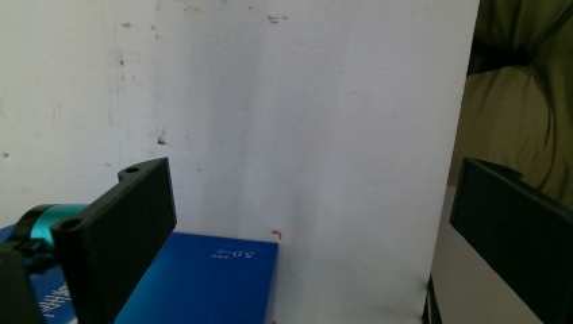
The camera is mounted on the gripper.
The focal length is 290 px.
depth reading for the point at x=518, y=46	16 inches
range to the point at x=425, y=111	10 inches
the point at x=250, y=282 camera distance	9 inches
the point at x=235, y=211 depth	11 inches
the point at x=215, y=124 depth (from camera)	10 inches
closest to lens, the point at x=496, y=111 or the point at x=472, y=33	the point at x=472, y=33
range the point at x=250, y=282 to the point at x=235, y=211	3 inches
